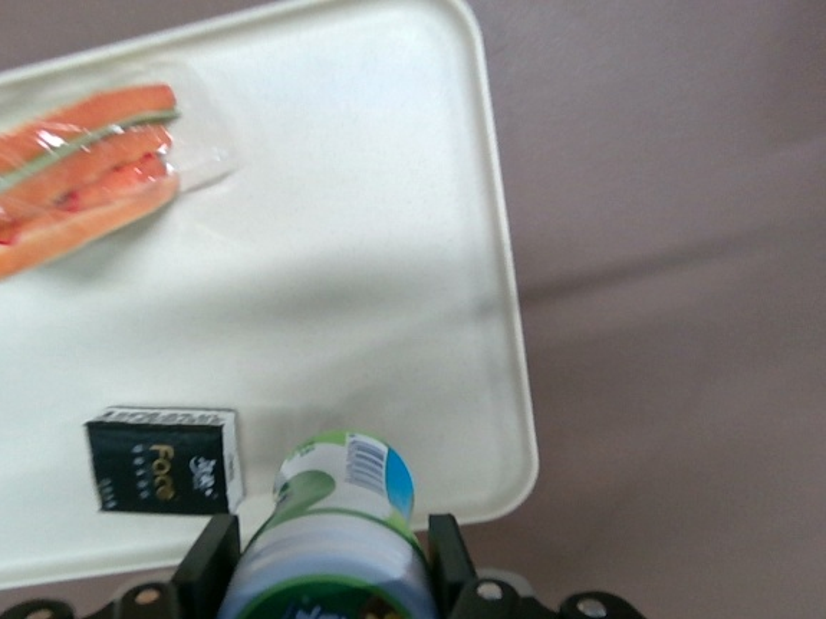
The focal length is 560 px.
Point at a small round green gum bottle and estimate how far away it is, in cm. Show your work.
Position in the image: (326, 576)
Edge pixels: (240, 561), (424, 561)
Span in the image = 424 - 240 = 184 px
True span ≈ 4.3 cm
Depth = focal length × true span / span in the image = 560 × 4.3 / 184 = 13.1 cm
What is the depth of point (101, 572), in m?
0.331
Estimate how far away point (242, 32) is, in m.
0.245
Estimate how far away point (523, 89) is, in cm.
24.8
